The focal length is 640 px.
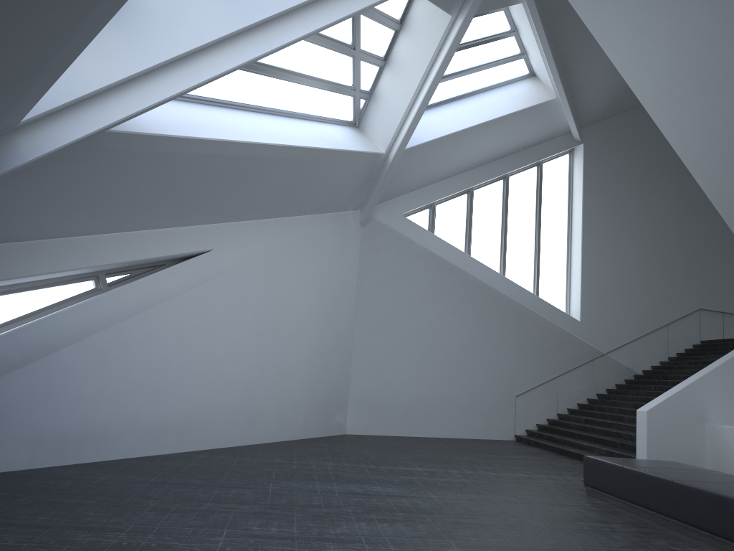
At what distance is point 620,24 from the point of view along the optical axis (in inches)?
457

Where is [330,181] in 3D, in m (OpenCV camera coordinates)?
(-0.83, -2.16, 14.55)

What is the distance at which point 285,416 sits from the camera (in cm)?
1396

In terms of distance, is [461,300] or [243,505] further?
[461,300]

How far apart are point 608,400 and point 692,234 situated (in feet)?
25.6

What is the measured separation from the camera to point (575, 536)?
22.2 ft

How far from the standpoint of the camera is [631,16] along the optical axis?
1119 cm

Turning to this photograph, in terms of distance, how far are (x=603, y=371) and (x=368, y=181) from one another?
9.96 m

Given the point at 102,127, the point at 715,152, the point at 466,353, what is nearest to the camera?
the point at 102,127

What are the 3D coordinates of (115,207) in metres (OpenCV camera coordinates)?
(-3.80, -1.02, 9.58)

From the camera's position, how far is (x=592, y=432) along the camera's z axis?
16.2 meters

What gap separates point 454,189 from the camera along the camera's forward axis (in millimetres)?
18732

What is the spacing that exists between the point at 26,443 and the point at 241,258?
210 inches

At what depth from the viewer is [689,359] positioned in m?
20.1

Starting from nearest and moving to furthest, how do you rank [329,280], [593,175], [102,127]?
[102,127], [329,280], [593,175]

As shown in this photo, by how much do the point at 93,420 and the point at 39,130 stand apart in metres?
4.28

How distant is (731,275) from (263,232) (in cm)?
1797

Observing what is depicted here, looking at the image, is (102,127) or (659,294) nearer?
(102,127)

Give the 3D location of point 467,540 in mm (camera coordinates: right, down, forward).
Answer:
(990, 2605, 6251)

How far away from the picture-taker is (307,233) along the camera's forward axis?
14.8 metres

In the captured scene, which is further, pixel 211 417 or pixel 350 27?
pixel 350 27

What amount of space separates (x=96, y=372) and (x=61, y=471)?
4.97 ft

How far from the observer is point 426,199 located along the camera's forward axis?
18321 mm
